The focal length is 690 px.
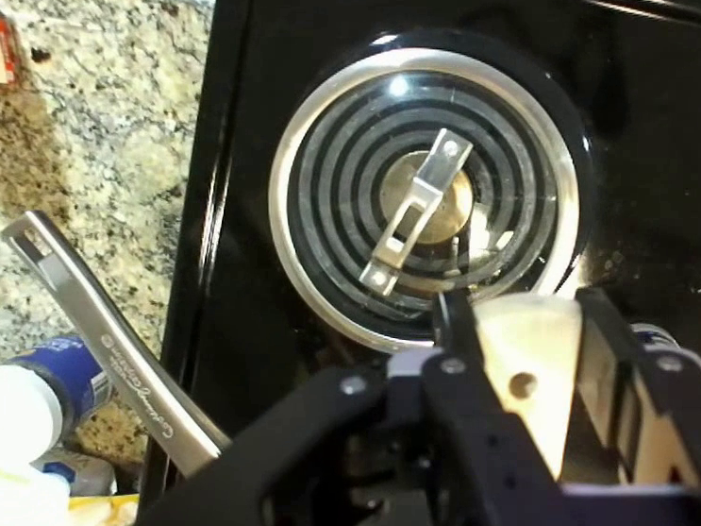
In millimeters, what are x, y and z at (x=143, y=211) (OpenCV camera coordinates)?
(-145, -36, 500)

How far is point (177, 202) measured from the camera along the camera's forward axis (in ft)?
1.62

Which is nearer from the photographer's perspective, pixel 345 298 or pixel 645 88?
pixel 645 88

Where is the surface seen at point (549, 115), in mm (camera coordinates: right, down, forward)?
(109, -81, 372)

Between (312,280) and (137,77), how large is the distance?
0.19 meters

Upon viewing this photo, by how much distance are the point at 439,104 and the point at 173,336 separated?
0.724 ft

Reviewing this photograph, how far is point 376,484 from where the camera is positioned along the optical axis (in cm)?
11.9

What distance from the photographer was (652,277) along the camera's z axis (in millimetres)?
390

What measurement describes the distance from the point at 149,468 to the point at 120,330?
0.588ft

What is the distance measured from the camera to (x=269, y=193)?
1.348 ft

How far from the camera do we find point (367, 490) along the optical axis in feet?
0.39

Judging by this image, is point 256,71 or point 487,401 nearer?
point 487,401

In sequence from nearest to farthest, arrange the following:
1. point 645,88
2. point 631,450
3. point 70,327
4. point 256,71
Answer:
point 631,450 → point 645,88 → point 256,71 → point 70,327

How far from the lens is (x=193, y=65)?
1.539ft

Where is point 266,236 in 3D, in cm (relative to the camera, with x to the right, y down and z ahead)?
(-5.1, -1.6, 42.9)

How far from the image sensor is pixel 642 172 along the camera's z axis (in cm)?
37.8

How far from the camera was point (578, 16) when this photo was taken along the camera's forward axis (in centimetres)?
36.5

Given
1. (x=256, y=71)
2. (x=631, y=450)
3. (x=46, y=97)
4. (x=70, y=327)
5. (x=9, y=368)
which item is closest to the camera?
(x=631, y=450)

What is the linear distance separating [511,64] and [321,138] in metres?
0.11

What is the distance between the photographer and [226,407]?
1.512ft

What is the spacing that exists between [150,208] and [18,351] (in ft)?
0.53

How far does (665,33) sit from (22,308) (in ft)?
1.56
